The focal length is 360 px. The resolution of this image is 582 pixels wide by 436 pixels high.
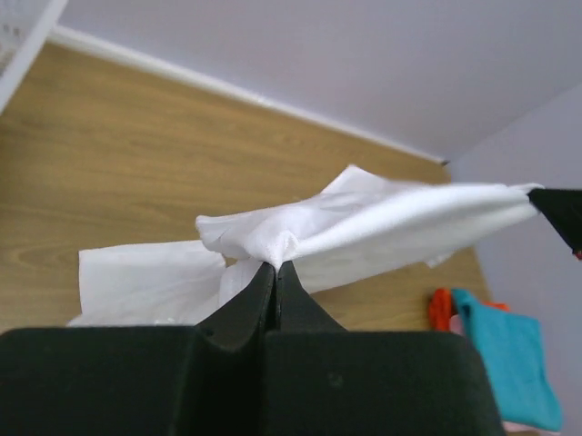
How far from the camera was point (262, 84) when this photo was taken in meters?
0.64

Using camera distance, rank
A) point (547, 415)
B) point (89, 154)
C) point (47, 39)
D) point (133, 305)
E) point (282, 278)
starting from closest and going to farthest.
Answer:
point (282, 278)
point (133, 305)
point (89, 154)
point (47, 39)
point (547, 415)

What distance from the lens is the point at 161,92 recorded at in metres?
0.54

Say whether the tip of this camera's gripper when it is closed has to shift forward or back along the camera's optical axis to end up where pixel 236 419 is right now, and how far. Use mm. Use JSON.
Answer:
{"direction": "back", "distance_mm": 91}

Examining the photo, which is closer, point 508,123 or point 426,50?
point 426,50

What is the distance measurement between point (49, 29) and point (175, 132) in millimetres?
188

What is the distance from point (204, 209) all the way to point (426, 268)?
0.45 meters

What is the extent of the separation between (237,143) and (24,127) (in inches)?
11.08

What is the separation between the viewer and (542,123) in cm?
77.4

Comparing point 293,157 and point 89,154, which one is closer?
point 89,154

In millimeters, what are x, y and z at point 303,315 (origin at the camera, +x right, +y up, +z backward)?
(2, -23, -86)

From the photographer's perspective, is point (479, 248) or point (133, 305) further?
point (479, 248)

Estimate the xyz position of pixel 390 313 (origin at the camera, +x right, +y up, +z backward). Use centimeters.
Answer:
(16.5, -15.5, -60.2)

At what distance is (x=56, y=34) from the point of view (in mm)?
491

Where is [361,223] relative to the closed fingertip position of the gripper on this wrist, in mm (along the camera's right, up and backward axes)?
(39, 18, -24)

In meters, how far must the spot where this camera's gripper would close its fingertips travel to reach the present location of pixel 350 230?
0.04

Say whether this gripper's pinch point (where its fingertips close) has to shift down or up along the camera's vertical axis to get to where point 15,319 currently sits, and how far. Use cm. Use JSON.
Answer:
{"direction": "down", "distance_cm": 7.5}

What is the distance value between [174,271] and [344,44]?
445 mm

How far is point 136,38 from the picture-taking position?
0.53 metres

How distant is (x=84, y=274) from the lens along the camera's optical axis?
1.256ft

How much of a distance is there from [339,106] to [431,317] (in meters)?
0.44

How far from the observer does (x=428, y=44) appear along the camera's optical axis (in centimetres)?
59.6

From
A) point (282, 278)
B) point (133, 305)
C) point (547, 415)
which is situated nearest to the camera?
point (282, 278)

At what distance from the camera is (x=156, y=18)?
0.51 metres

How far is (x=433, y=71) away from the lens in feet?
2.15

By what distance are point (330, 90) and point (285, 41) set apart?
0.14 metres

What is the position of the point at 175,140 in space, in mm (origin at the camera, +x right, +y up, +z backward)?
(-173, 120, -519)
